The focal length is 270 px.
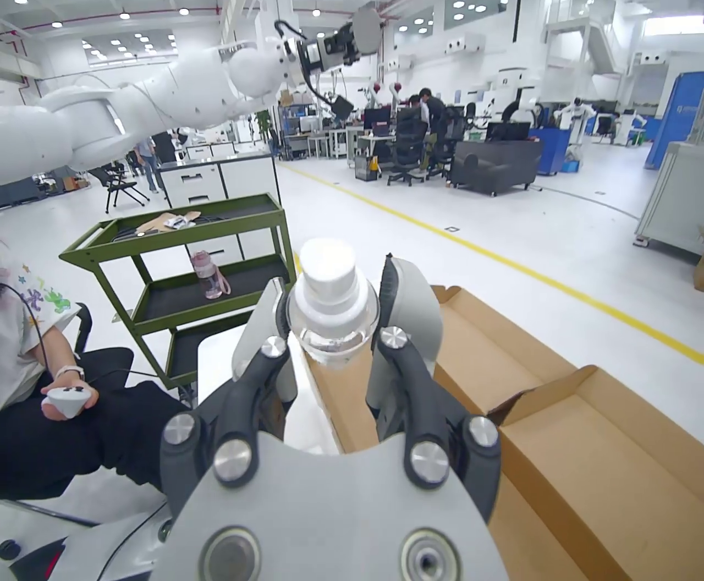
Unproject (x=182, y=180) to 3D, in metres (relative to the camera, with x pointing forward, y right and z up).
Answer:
(1.536, -0.955, 0.571)

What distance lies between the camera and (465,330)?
582 mm

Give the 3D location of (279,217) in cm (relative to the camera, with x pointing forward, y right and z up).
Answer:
(93.7, -22.8, 21.1)

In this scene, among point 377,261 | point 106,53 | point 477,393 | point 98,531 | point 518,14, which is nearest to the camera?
point 477,393

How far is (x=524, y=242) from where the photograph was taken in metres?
1.974

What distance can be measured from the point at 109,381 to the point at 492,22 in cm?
669.1

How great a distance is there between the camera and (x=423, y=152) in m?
3.783

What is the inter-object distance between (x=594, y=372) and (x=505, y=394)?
0.172m

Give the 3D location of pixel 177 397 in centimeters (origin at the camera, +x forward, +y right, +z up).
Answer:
(110.6, -71.6, -52.5)

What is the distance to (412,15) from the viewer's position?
512.5 cm

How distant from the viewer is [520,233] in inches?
83.41

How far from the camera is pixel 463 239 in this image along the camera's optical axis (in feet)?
7.027

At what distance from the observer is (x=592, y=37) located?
11.490 ft

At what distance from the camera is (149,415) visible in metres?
0.504

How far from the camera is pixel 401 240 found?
222.9 cm

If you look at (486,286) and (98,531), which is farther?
(486,286)

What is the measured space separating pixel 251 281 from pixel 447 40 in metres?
6.351

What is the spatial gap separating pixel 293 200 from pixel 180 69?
125.70 inches

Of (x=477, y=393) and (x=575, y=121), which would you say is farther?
(x=575, y=121)

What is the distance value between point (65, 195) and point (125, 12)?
11.889 feet

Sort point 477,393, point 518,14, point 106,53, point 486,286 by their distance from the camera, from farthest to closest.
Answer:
point 106,53 → point 518,14 → point 486,286 → point 477,393

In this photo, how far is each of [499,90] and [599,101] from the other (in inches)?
128.53

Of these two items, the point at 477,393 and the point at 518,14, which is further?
the point at 518,14
